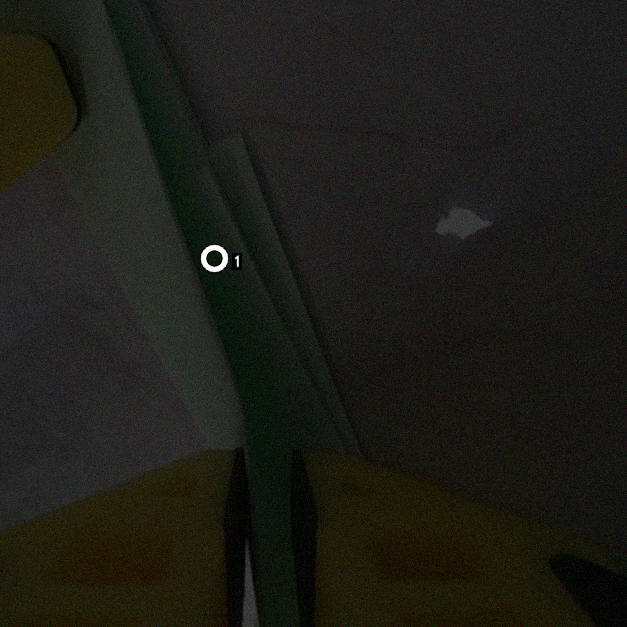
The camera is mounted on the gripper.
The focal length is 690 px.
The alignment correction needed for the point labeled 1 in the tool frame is 7 millimeters to the left and 28 millimeters up.
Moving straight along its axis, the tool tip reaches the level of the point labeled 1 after 12 millimeters.
